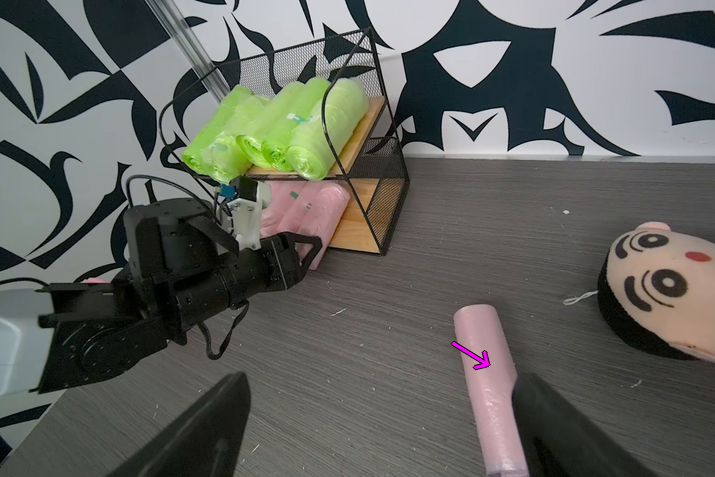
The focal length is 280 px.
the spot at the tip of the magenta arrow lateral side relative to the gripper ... right
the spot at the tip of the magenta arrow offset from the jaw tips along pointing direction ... 133 millimeters
